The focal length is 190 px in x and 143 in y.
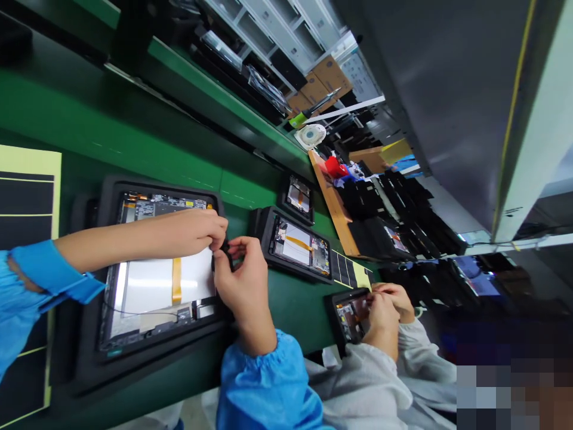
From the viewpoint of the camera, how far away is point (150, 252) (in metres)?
0.157

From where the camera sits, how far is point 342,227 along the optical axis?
0.734 m

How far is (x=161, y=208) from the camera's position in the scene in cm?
22.3

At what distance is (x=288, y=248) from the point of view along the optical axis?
1.283ft

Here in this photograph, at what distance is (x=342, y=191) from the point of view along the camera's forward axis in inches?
35.74

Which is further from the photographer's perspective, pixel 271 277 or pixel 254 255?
pixel 271 277

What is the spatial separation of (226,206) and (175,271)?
8.02 inches

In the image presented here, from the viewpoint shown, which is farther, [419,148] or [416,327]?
[419,148]

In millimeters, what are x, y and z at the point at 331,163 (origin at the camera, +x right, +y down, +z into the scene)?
(242, -374, 1058)

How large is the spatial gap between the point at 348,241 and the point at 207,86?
0.857 m

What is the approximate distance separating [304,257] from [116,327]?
331 mm

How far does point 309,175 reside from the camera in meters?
0.873

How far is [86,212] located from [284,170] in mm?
581

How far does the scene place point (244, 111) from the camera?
2.298 feet

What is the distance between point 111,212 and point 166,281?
11.9cm

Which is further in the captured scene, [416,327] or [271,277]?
[416,327]

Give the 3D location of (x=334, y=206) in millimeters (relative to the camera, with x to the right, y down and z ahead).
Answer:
(191, -44, 799)

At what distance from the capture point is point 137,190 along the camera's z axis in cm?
21.1

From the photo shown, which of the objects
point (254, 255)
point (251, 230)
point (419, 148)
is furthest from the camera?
point (419, 148)

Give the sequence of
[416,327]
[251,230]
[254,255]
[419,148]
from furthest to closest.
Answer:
[419,148] → [416,327] → [251,230] → [254,255]

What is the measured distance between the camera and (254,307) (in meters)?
0.216

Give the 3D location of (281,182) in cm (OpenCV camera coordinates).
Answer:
(-1.9, -14.0, 61.0)

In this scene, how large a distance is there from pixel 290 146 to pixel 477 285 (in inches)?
56.36
